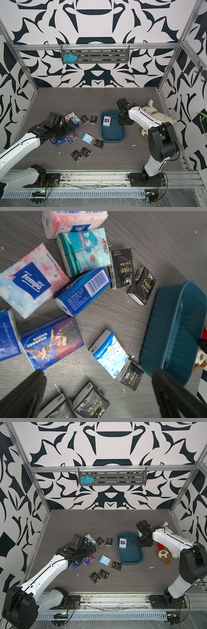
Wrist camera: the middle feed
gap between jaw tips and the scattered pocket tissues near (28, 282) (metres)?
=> 0.120 m
